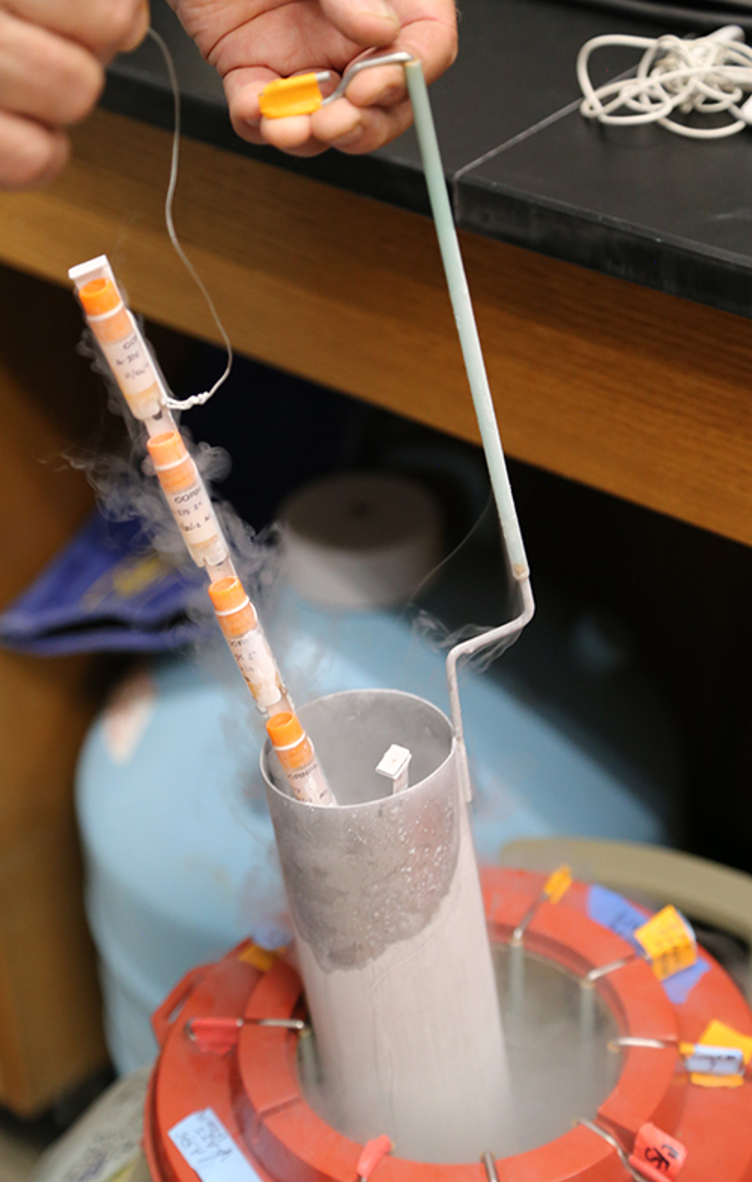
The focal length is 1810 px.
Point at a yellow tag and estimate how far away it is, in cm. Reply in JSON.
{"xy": [668, 942], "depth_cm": 71.7}
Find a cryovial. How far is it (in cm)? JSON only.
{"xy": [122, 348], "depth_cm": 55.2}
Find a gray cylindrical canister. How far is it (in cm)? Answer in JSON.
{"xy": [393, 934], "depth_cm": 61.6}
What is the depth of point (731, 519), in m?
0.71
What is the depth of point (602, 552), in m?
1.04
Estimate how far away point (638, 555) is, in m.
1.06
